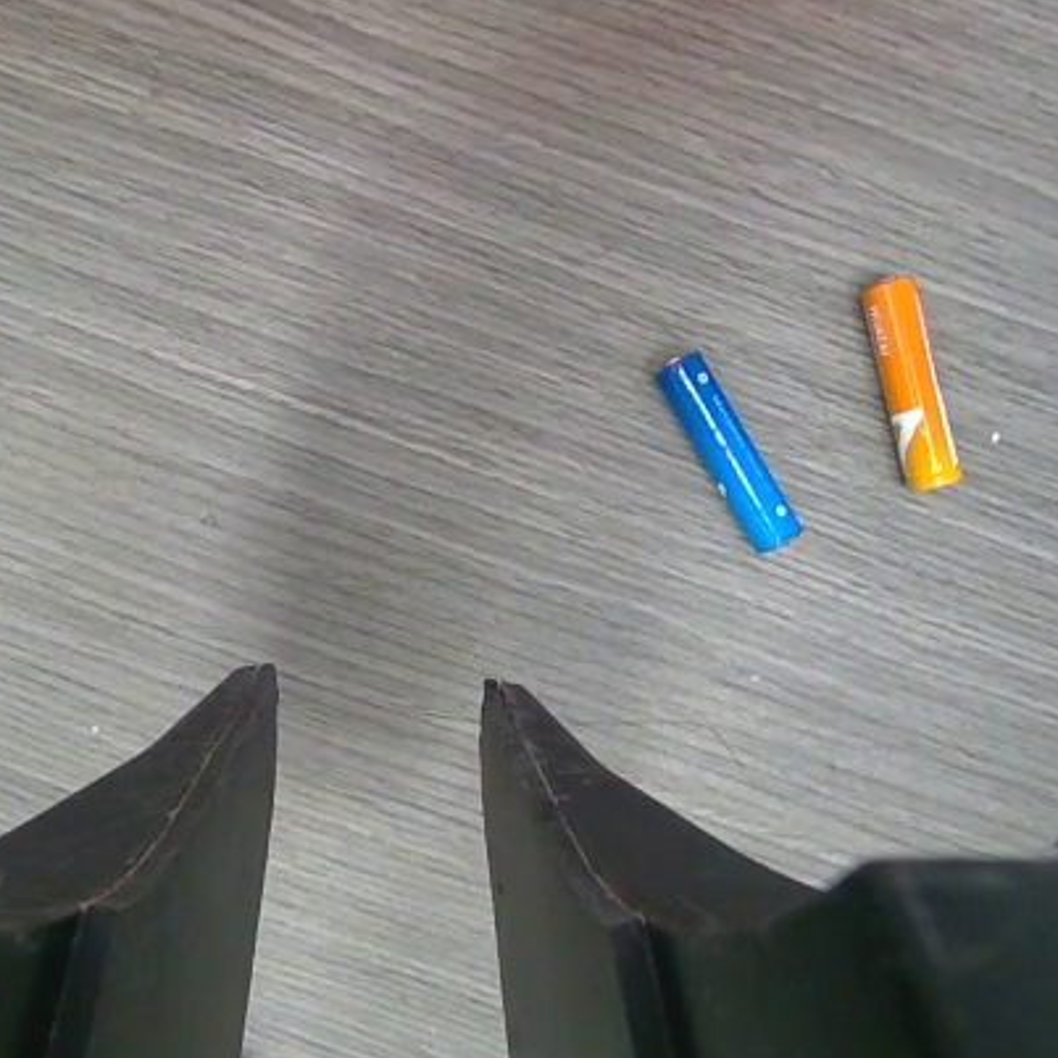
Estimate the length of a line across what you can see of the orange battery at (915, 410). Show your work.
Physical size ≈ 4.3 cm
Opposite edges: (884, 277), (934, 487)
Size in the image = √((934 - 884)² + (487 - 277)²) = 216 px
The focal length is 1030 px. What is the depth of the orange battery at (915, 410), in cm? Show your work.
Distance from the camera = focal length · physical size / size in the image = 1030 · 4.3 / 216 = 20.5 cm
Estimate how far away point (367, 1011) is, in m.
0.224
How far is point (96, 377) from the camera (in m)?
0.216
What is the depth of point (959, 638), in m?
0.216
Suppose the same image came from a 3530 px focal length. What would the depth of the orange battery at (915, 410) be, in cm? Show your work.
Distance from the camera = focal length · physical size / size in the image = 3530 · 4.3 / 216 = 70.3 cm
